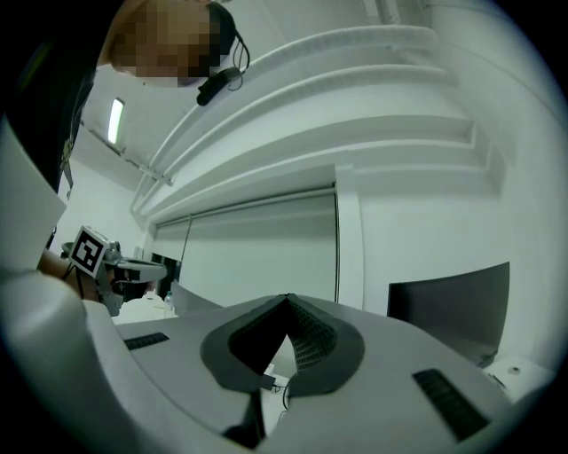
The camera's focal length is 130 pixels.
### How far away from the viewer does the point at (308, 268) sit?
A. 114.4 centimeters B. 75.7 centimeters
B. 75.7 centimeters

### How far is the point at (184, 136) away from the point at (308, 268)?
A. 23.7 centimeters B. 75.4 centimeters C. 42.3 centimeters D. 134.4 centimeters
D. 134.4 centimeters

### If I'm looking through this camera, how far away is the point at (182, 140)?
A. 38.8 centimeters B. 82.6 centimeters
B. 82.6 centimeters

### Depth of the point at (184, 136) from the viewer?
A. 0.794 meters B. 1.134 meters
A. 0.794 meters

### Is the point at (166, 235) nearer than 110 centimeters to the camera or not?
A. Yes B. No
B. No

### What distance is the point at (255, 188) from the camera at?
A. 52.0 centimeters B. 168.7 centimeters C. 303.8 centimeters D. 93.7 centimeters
D. 93.7 centimeters

